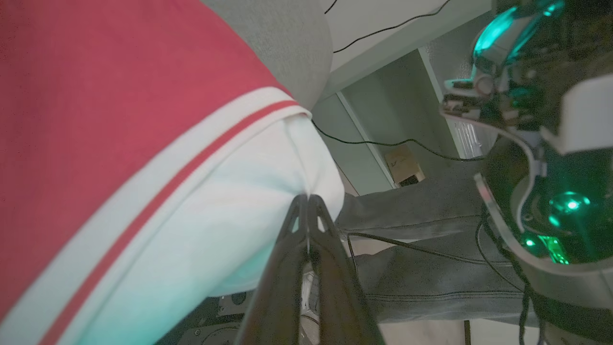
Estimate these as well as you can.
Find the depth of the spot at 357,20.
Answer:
69.8 centimetres
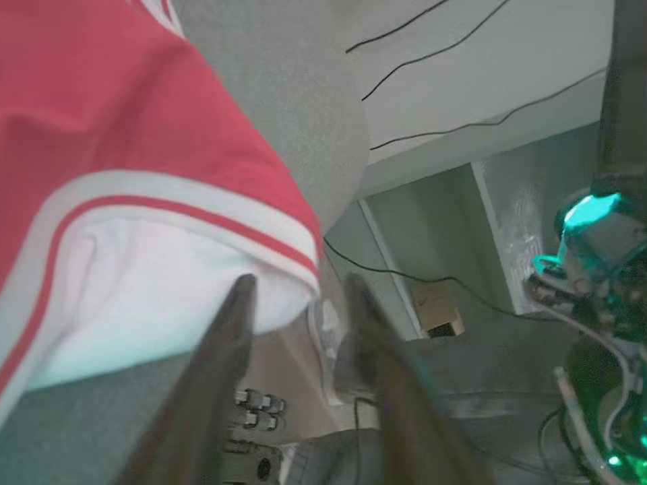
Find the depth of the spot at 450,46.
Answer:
72.5 centimetres
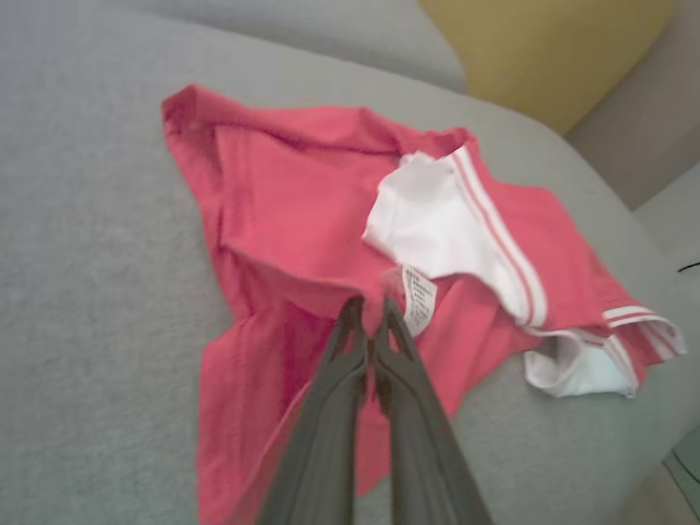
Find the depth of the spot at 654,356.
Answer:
28.6 centimetres
